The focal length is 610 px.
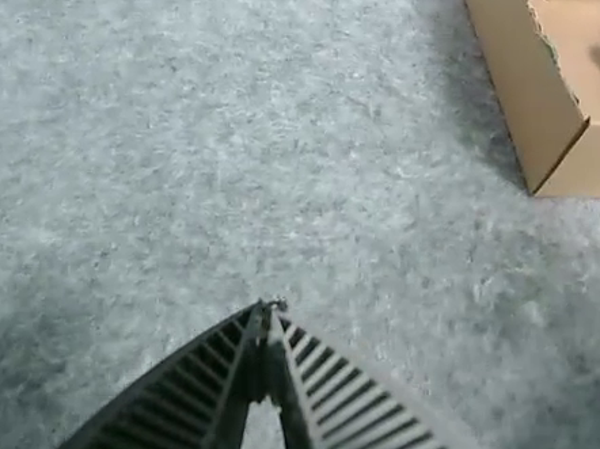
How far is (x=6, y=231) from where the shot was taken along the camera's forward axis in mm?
239

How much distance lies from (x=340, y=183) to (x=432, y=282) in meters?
0.060

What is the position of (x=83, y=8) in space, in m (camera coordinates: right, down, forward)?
(-0.111, -0.110, 0.315)

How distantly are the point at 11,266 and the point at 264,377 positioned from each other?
15.0 centimetres

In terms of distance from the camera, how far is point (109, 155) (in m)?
0.265

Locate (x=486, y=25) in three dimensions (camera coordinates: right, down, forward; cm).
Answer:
(9.9, -10.6, 32.5)

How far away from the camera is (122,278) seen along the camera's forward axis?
23.4cm

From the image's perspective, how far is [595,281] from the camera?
10.13 inches

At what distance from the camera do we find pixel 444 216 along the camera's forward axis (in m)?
0.267

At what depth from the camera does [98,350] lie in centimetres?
21.7

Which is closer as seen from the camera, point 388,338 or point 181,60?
point 388,338

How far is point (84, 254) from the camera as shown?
237mm

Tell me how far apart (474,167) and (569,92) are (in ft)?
0.178

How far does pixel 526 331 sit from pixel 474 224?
5.1 centimetres

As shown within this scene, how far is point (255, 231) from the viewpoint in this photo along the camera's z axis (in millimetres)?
252

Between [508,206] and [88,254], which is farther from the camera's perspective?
[508,206]

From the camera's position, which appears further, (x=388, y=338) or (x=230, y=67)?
(x=230, y=67)
